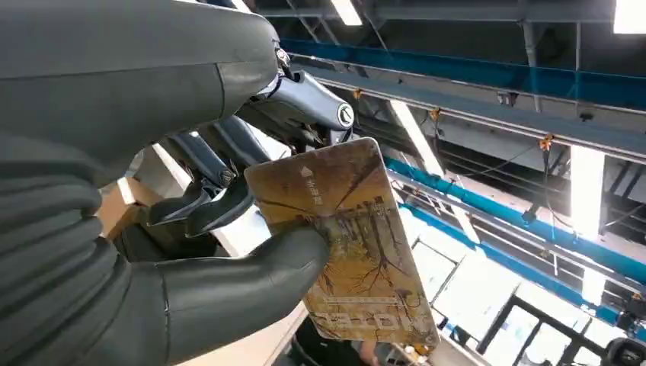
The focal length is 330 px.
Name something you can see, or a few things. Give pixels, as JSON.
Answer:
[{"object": "card", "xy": [346, 240]}]

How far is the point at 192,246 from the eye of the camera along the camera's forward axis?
2.516ft
